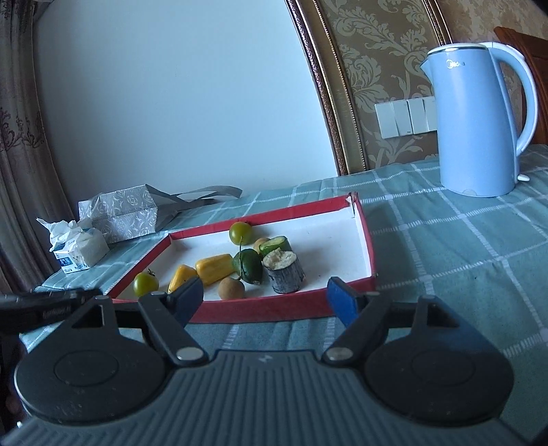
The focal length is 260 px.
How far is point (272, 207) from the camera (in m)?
0.498
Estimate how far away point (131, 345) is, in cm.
5.5
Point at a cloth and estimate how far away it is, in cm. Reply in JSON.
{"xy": [474, 253], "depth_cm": 19.3}
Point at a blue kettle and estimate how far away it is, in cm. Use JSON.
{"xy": [461, 76], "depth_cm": 23.7}
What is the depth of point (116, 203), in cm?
56.3
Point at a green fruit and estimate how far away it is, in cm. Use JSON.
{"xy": [250, 268], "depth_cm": 27.1}
